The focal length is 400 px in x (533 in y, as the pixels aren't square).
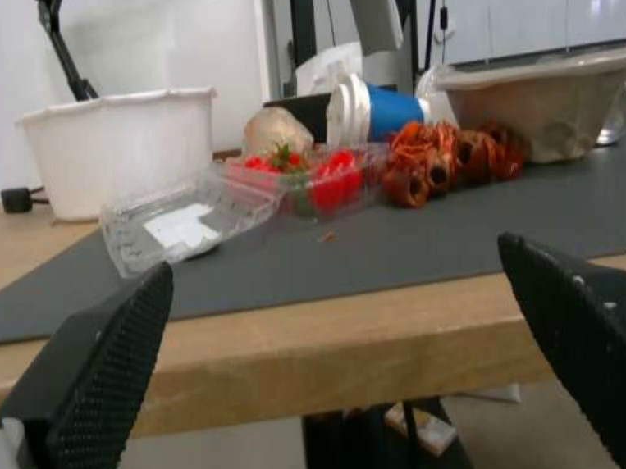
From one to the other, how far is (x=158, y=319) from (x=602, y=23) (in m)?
3.180

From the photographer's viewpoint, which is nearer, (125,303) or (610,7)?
(125,303)

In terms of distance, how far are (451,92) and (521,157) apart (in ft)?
0.309

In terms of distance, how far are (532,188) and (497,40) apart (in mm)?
2564

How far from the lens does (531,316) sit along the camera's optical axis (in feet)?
0.353

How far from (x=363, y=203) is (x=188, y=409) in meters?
0.195

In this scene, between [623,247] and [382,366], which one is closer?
[382,366]

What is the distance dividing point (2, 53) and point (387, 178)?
81.1 cm

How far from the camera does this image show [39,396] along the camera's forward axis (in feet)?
0.234

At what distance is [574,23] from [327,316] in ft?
9.869

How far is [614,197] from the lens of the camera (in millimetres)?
255

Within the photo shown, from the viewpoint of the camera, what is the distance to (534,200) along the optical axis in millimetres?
275

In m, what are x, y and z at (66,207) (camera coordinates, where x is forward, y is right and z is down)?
(0.418, -0.263, -0.021)

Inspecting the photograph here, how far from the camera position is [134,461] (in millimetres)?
912

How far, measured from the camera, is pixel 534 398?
137.3 cm

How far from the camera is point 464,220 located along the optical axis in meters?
0.254

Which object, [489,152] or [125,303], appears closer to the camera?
[125,303]

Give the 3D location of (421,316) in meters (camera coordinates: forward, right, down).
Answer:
(0.158, 0.043, 0.024)

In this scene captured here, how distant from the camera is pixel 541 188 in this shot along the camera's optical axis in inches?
11.75

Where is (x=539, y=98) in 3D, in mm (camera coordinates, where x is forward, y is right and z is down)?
(337, 190, -85)

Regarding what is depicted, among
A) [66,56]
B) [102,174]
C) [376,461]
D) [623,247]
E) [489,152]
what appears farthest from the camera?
[376,461]

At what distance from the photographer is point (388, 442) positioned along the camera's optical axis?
1.145 m

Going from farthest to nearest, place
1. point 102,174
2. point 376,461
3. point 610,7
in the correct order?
point 610,7 → point 376,461 → point 102,174
